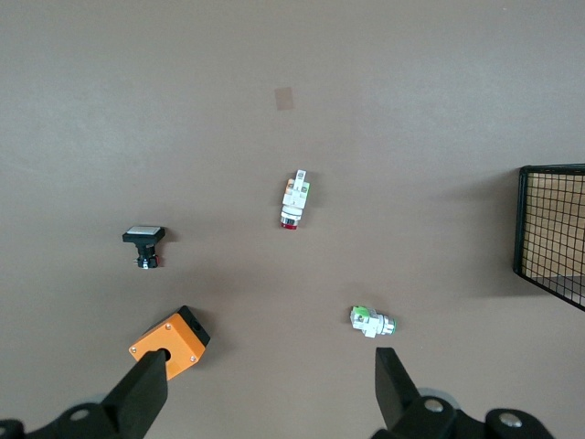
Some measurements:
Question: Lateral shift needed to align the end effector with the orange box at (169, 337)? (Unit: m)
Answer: Left by 0.164 m.

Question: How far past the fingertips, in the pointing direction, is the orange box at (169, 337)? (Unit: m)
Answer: 0.313 m.

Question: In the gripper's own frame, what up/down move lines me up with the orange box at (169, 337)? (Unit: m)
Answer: Down by 0.124 m.

